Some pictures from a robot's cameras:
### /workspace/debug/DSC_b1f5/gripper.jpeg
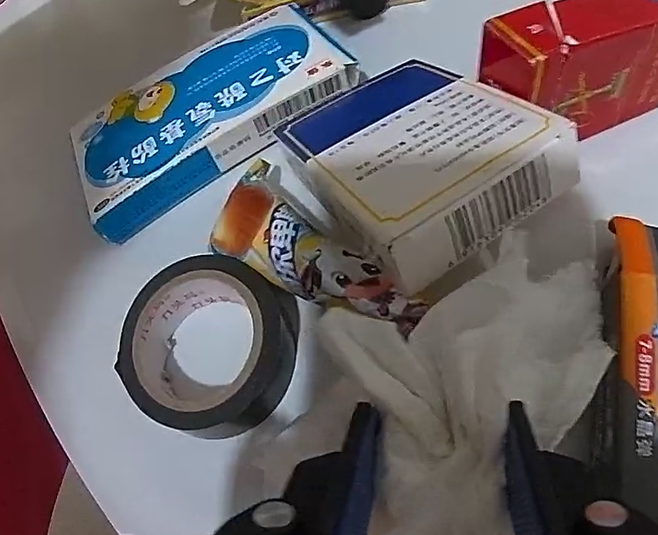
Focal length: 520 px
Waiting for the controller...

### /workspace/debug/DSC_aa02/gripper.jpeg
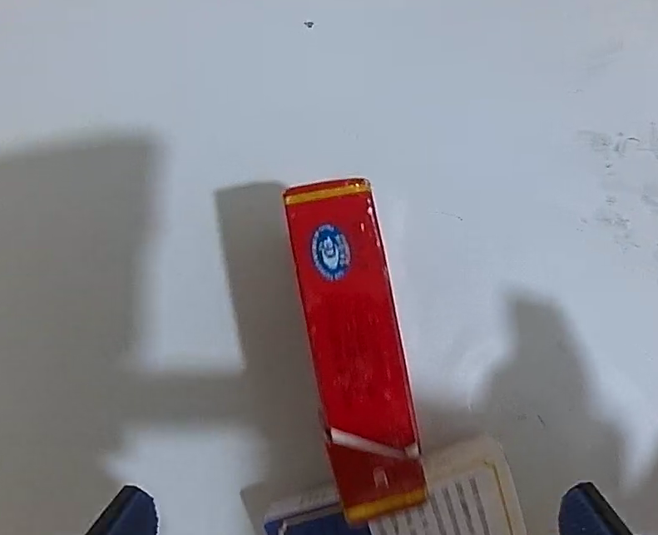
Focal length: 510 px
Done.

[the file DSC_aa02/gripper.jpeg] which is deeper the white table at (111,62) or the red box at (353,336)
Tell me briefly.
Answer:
Farther: the white table
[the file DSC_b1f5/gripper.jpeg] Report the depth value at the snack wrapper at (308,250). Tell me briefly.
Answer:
The camera is 14 centimeters from the snack wrapper at (308,250).
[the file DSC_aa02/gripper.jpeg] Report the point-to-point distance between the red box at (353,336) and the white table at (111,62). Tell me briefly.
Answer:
approx 16 centimeters
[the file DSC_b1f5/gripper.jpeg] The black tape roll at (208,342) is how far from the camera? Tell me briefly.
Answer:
I'd estimate 17 centimeters.
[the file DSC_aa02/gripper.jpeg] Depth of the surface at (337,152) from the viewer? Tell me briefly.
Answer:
19 centimeters, roughly.
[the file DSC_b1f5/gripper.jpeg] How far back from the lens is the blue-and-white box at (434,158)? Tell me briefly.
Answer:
The depth is 13 centimeters.
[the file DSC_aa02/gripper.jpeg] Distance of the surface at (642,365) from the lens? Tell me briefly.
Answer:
Approximately 18 centimeters.
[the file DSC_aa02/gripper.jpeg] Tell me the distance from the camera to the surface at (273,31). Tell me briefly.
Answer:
Depth: 19 centimeters.
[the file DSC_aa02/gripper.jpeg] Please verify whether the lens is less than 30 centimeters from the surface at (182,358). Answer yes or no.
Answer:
Yes.
